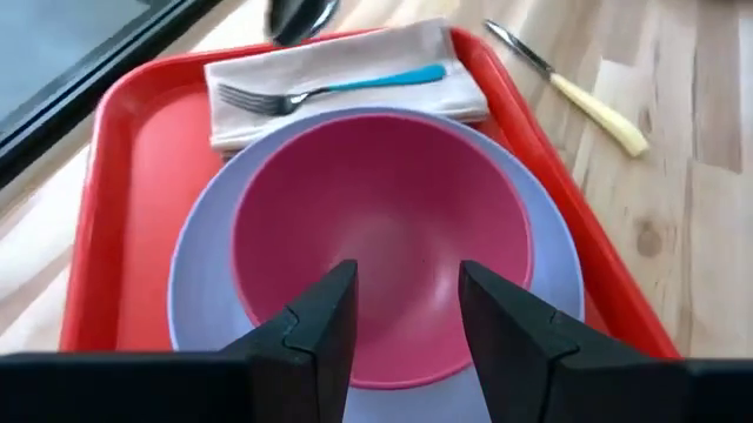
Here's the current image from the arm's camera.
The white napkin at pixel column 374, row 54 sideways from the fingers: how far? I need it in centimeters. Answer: 1.5cm to the left
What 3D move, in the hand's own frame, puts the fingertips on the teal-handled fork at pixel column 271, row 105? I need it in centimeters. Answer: 10.6cm to the left; 3.2cm up; 25.3cm forward
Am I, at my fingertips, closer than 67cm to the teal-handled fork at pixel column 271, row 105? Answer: yes
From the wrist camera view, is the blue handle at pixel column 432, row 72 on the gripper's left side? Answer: no
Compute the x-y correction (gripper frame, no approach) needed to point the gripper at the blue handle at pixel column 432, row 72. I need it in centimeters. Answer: 4.0cm to the right; 6.0cm up
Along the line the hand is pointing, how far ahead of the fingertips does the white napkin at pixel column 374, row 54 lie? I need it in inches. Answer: approximately 11.9in
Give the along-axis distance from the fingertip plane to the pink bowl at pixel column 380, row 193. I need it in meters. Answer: approximately 0.144m
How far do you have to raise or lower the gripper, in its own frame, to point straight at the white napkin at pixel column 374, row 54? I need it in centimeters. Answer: 7.6cm up
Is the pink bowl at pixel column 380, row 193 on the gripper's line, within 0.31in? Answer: no
